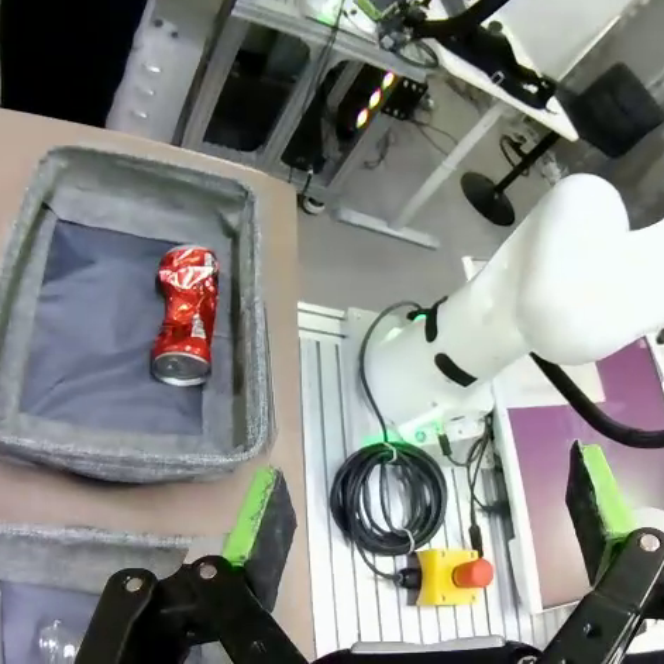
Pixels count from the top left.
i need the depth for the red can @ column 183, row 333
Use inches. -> 16.2 inches
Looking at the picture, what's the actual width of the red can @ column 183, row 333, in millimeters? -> 43 millimeters
